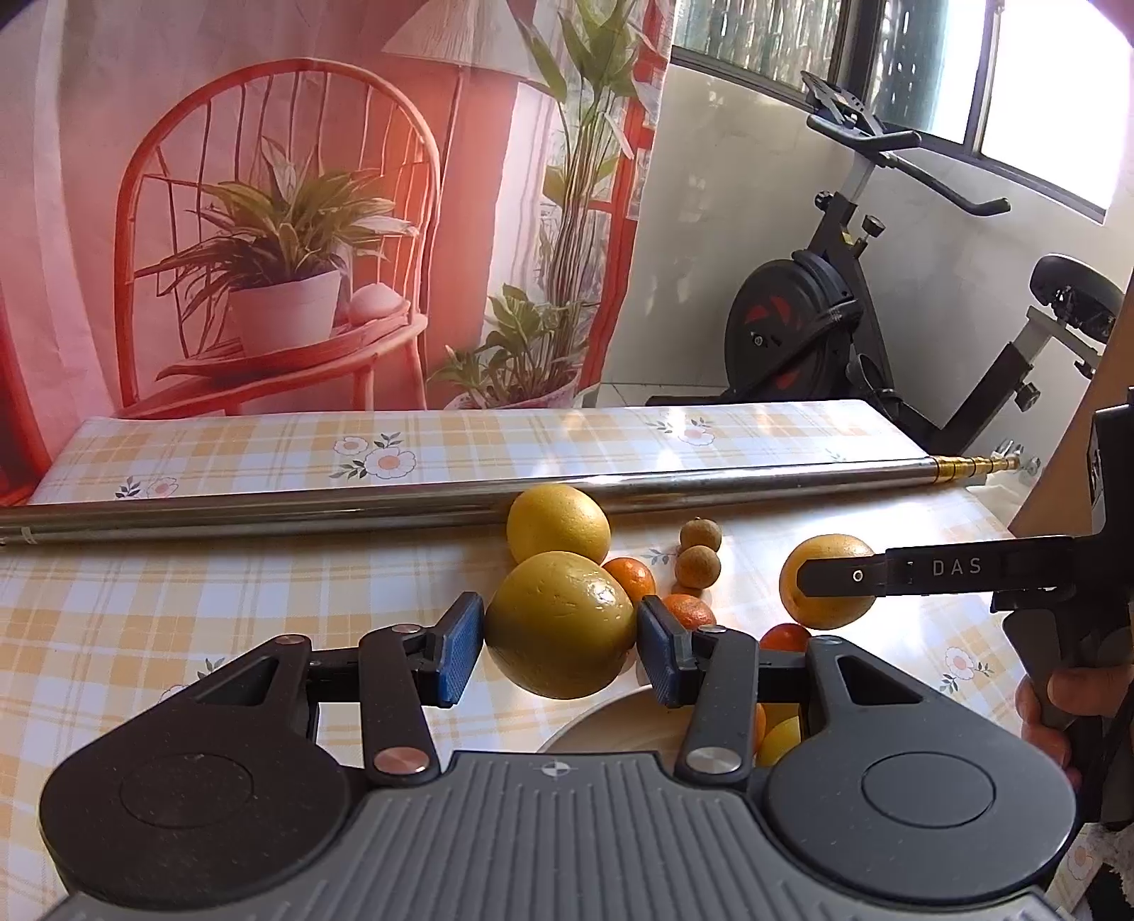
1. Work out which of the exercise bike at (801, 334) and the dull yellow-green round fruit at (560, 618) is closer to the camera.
dull yellow-green round fruit
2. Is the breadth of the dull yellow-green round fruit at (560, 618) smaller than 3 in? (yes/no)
yes
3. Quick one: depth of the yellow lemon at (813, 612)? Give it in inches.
10
